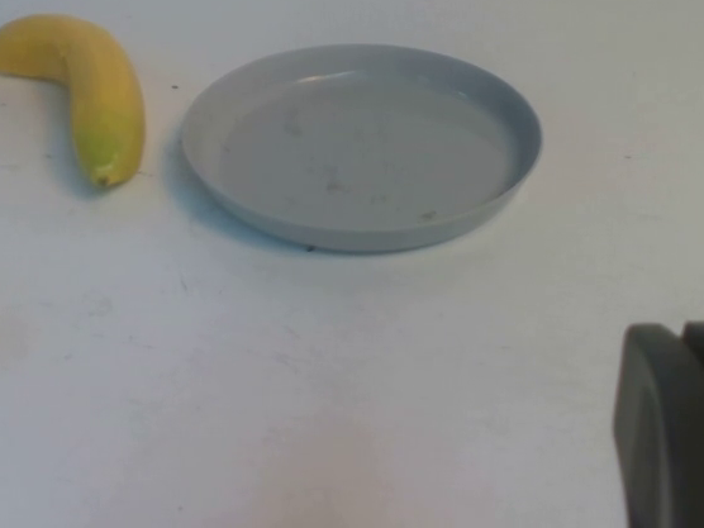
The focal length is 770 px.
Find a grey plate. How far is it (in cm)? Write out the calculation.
Position in the image: (361, 141)
Edge pixels: (182, 148), (540, 148)
Size in the image = 540 - 182 = 358 px
Actual size ≈ 18.8 cm
Distance = focal length * actual size / size in the image = 770 * 18.8 / 358 = 40.4 cm
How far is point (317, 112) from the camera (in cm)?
45.5
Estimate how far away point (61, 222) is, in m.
0.374
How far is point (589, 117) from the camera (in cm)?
47.2
